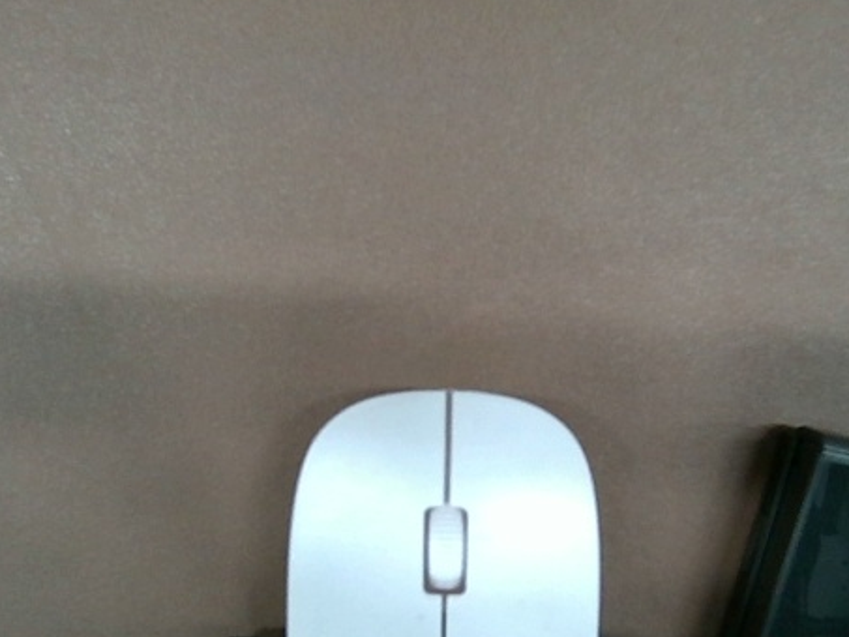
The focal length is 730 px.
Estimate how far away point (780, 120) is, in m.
0.13
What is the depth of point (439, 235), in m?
0.14
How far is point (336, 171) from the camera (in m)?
0.14
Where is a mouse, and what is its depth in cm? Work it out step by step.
Position in the image: (443, 574)
Edge pixels: (287, 626), (596, 626)
Apparent span = 596 - 287 = 309 px
True span ≈ 5.5 cm
Depth = focal length × true span / apparent span = 730 × 5.5 / 309 = 13.0 cm
